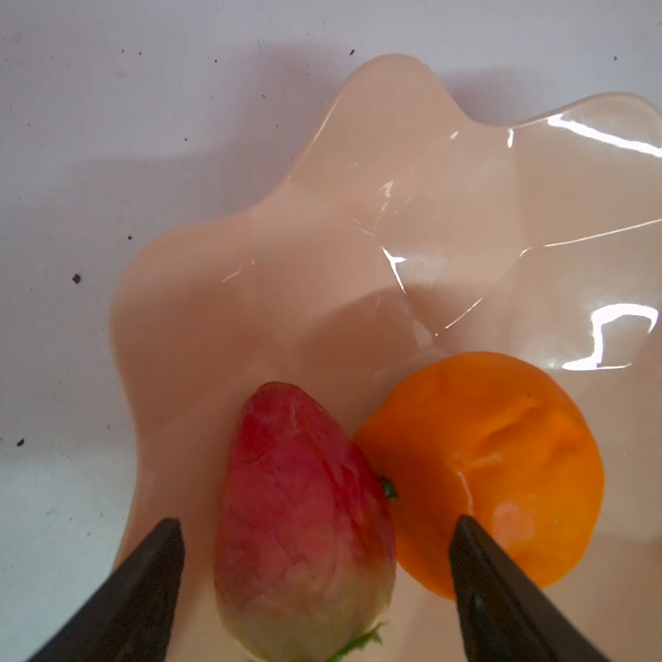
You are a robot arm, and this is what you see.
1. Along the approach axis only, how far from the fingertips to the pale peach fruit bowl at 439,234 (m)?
approx. 0.096 meters
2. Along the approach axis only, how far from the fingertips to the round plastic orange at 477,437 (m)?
approx. 0.019 meters
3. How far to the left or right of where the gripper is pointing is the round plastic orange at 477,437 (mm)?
47 millimeters right
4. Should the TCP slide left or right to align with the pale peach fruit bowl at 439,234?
right
